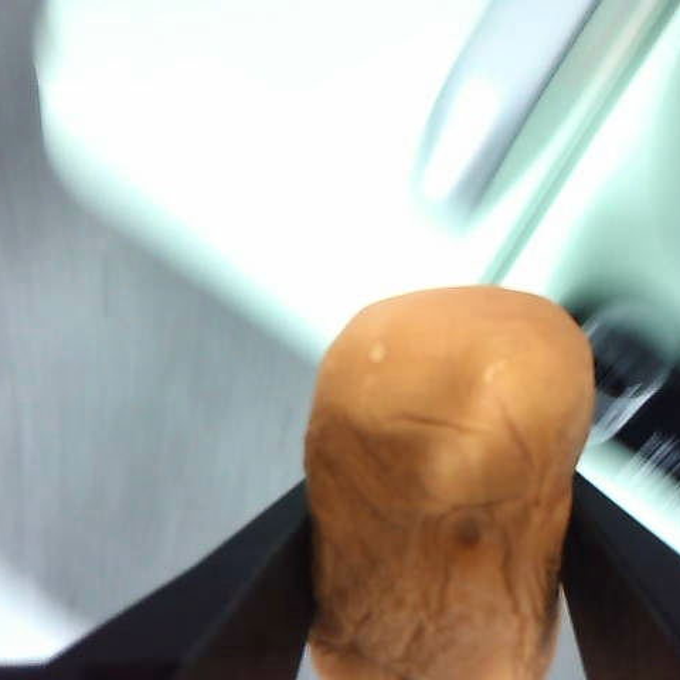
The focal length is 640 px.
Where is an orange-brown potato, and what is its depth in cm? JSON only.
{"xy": [448, 424], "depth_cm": 8.7}
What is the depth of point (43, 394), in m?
0.322
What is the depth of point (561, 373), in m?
0.091
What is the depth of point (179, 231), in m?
0.219
